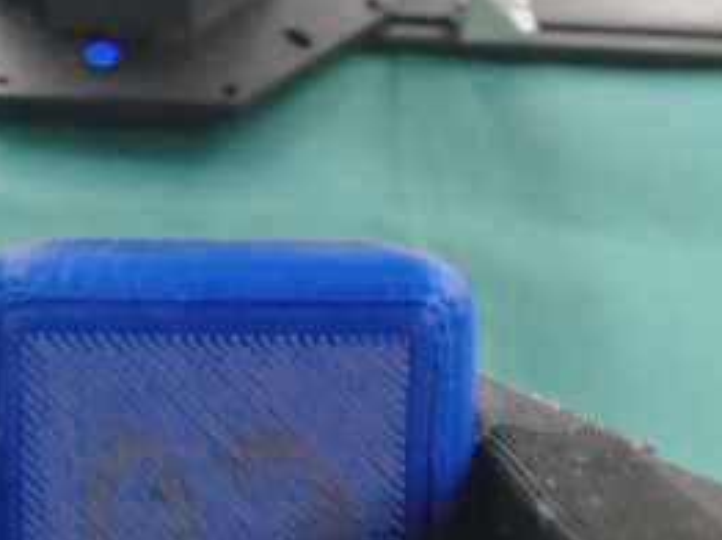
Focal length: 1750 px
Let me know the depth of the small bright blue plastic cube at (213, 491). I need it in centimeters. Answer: Looks like 14.1 centimeters.
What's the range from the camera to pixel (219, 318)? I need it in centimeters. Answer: Roughly 14.0 centimeters from the viewpoint.
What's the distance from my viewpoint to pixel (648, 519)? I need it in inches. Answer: Around 4.8 inches.
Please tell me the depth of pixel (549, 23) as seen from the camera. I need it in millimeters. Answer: I'd estimate 665 millimeters.
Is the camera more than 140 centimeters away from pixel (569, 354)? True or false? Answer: False
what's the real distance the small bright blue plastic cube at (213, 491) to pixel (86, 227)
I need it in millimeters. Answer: Roughly 440 millimeters.
